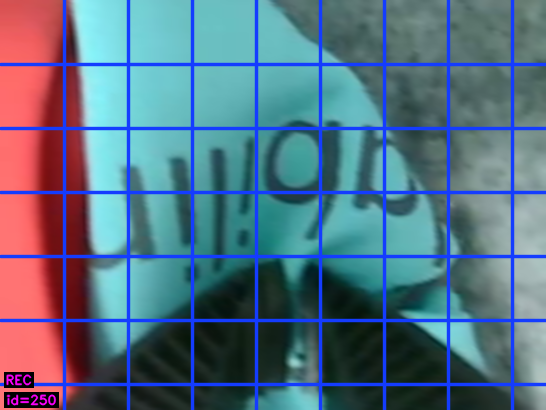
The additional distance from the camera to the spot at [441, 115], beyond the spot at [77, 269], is 0.8 inches.
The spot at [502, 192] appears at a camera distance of 5.7 inches.
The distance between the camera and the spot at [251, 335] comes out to 4.7 inches.
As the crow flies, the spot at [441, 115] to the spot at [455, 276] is 1.2 inches.
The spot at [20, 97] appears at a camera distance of 4.4 inches.
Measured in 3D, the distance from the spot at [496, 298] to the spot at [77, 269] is 3.0 inches.
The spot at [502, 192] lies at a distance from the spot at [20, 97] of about 3.3 inches.
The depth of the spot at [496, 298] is 6.0 inches.
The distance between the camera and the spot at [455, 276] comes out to 6.0 inches.
